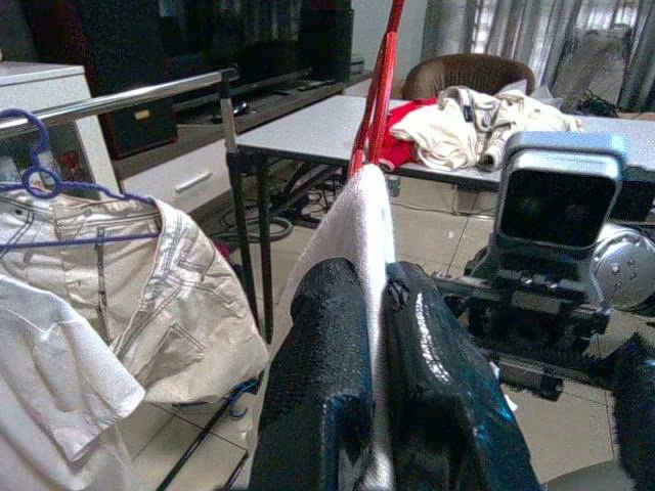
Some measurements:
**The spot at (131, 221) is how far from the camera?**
Around 0.59 m.

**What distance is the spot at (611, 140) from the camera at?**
Looks like 0.16 m.

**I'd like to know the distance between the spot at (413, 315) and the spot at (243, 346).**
Just about 0.75 m.

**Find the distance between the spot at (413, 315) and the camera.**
About 0.07 m.

